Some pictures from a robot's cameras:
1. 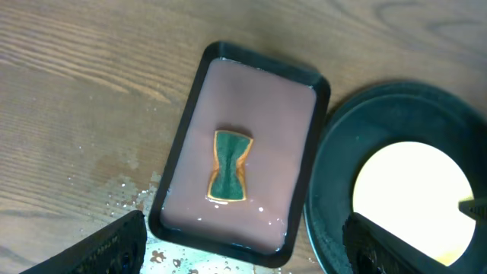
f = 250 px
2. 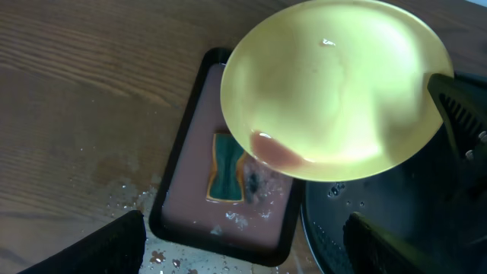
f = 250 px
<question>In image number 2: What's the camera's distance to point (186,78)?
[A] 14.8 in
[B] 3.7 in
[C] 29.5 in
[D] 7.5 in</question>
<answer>[A]</answer>
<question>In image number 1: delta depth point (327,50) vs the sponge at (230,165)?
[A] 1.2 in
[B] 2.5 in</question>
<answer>[B]</answer>
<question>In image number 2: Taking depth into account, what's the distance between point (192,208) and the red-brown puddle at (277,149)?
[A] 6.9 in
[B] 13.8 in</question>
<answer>[A]</answer>
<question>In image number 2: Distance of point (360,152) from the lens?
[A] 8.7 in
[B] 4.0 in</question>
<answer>[A]</answer>
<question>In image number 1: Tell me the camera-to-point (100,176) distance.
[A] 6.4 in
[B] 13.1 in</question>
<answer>[B]</answer>
